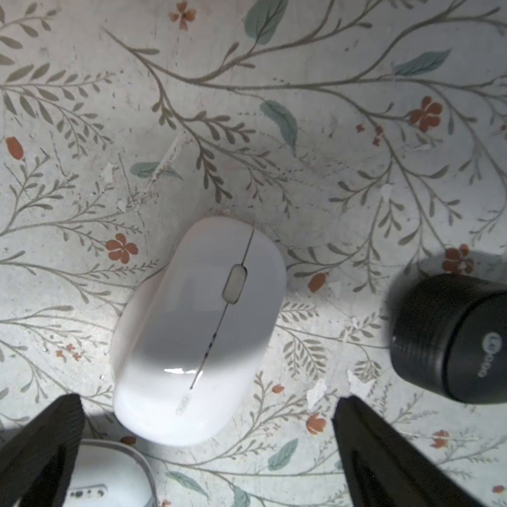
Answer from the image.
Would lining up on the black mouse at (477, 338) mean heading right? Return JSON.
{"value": true}
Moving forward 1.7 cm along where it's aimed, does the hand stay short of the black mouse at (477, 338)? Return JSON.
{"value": true}
